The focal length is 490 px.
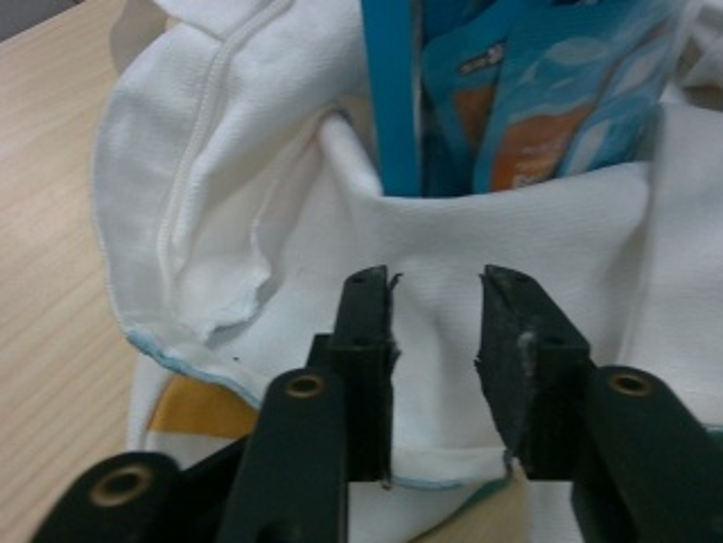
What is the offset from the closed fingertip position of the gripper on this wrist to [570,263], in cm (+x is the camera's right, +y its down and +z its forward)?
(3.7, -1.0, 1.4)

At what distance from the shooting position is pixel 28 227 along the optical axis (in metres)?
0.250

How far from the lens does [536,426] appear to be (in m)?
0.074

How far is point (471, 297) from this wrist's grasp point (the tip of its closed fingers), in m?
0.018

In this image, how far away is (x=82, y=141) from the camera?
11.21 inches

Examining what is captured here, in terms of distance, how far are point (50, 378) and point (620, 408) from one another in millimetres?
209

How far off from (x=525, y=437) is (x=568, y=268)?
0.205 feet

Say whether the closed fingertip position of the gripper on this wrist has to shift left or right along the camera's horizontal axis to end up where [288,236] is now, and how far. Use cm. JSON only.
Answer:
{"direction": "left", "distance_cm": 4.4}

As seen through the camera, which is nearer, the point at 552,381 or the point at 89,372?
the point at 552,381

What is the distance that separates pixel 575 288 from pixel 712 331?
32 mm

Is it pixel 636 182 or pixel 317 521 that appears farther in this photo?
pixel 636 182

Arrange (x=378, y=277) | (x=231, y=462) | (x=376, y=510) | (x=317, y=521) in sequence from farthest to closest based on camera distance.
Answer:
(x=376, y=510) > (x=378, y=277) > (x=231, y=462) > (x=317, y=521)

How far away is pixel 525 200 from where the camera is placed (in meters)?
0.131

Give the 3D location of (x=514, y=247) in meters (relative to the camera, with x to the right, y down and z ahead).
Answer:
(0.039, -0.006, 0.124)

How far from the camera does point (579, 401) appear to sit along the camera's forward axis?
72 millimetres

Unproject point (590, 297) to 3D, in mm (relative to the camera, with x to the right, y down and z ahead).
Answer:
(60, 7, 125)

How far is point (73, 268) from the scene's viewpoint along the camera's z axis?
0.761 feet

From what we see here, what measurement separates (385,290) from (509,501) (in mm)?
101

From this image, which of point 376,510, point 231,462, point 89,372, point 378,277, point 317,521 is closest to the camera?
point 317,521

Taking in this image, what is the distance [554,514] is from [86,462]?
0.159 metres

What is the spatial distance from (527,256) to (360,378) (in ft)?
0.220

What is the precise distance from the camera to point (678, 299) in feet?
0.379

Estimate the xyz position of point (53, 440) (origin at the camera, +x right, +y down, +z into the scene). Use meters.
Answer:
(-0.112, 0.061, 0.186)

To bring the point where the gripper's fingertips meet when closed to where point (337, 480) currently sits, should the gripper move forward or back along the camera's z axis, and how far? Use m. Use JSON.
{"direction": "back", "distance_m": 0.058}

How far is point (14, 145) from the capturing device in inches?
11.33

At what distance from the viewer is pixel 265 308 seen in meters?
0.174

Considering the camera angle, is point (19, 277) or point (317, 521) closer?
point (317, 521)
